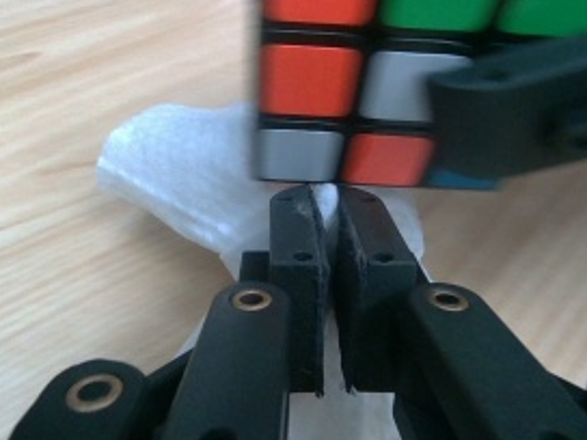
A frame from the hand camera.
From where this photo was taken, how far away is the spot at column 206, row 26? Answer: Estimated at 20.6 cm.
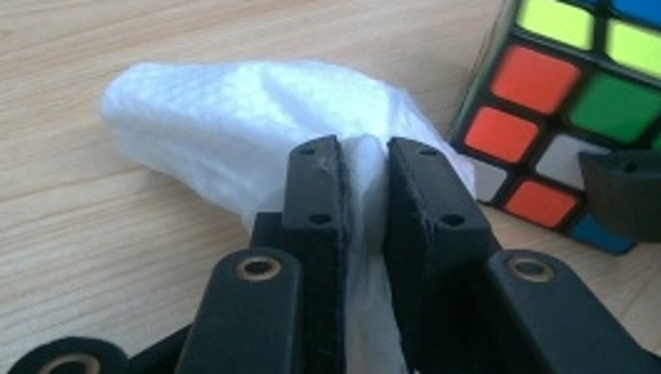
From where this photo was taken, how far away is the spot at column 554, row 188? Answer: Estimated at 14.1 cm.
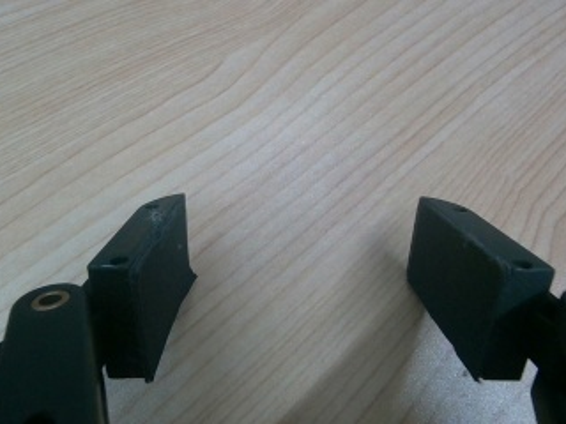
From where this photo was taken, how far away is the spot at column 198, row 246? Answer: Estimated at 10.8 cm.
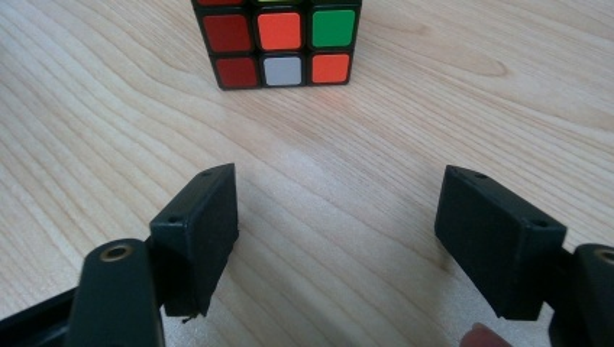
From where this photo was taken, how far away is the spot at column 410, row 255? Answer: Estimated at 10.0 cm.
